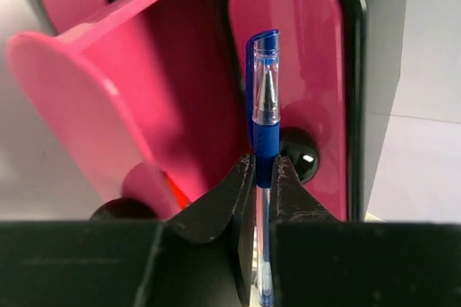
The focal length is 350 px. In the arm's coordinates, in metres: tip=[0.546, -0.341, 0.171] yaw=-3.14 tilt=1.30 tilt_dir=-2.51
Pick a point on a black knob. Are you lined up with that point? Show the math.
Black knob: at (298, 145)
Where the gripper would land if lowered vertically: (20, 128)
Offset right in the image ≈ 0.025 m
Offset up in the image ≈ 0.001 m
Image right, in the arm's axes = (cos(yaw), sin(yaw)) = (cos(-3.14), sin(-3.14)) = (-1.000, -0.002)
Image up, in the arm's axes = (-sin(yaw), cos(yaw)) = (0.002, -1.000)
Move = offset right × image right + offset up × image up = 0.025 × (-1.000, -0.002) + 0.001 × (0.002, -1.000) = (-0.025, -0.001) m
Goal = tip + move = (0.546, -0.341) + (-0.025, -0.001) = (0.521, -0.342) m
Distance to move = √((-0.025)² + (-0.001)²) = 0.025 m
Lined up (within 0.02 m)? 0.025 ≥ 0.02, so no
